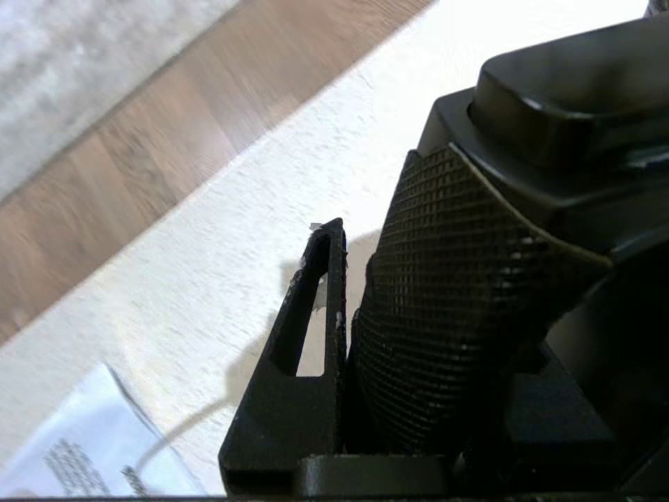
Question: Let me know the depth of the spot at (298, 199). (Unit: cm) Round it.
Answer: 42 centimetres.

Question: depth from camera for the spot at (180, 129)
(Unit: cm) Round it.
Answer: 161 centimetres.

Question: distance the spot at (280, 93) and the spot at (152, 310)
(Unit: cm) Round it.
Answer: 124 centimetres.

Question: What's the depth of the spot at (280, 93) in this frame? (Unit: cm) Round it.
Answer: 152 centimetres.

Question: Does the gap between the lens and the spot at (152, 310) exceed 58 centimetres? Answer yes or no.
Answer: No.

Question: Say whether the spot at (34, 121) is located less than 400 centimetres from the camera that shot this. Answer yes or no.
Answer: Yes.

